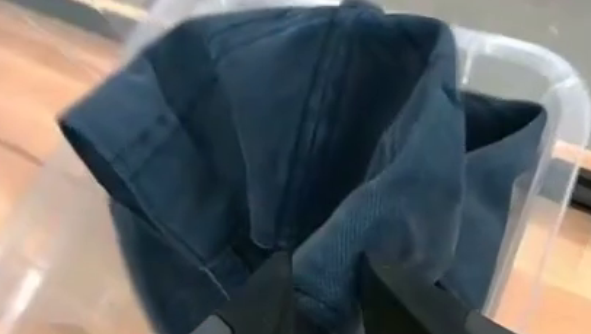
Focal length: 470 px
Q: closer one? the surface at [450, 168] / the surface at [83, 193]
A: In the comparison between the surface at [450, 168] and the surface at [83, 193], the closer to the camera is the surface at [450, 168].
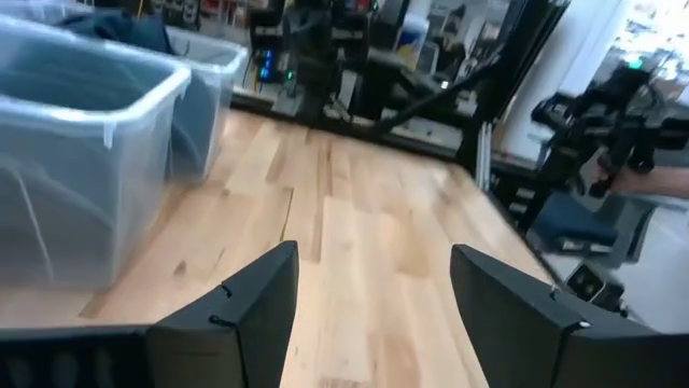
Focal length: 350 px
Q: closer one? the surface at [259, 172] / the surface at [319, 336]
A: In the comparison between the surface at [259, 172] and the surface at [319, 336], the closer to the camera is the surface at [319, 336].
